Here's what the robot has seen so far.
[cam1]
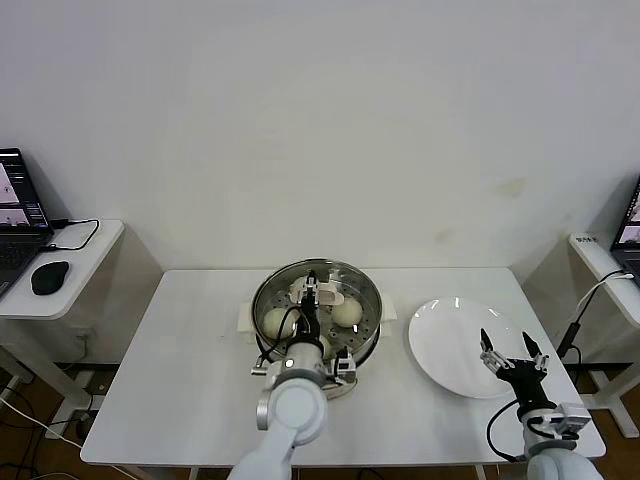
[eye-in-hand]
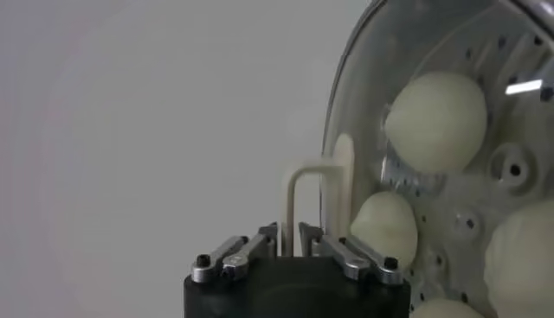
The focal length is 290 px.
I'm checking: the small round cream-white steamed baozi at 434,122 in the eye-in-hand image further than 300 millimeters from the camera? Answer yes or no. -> no
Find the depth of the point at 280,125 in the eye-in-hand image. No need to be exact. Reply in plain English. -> The depth of the point at 280,125 in the eye-in-hand image is 491 millimeters.
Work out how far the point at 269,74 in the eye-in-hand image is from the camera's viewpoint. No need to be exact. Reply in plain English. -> The range from the camera to the point at 269,74 in the eye-in-hand image is 483 millimeters.
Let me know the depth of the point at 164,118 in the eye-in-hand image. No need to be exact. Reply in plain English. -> The distance between the camera and the point at 164,118 in the eye-in-hand image comes out to 469 millimeters.
